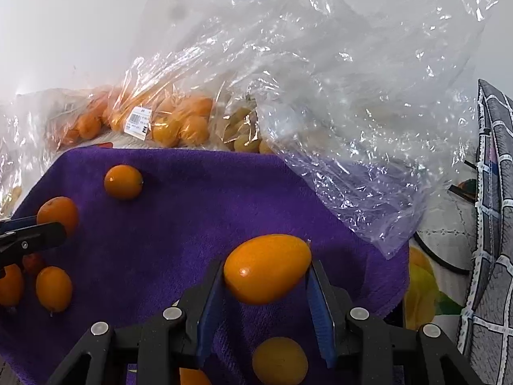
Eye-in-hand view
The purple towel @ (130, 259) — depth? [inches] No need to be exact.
6in.
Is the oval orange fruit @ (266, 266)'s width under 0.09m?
Yes.
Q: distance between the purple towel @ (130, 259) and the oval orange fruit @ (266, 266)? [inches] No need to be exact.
4in.
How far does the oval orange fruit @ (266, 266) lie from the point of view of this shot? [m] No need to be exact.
0.10m.
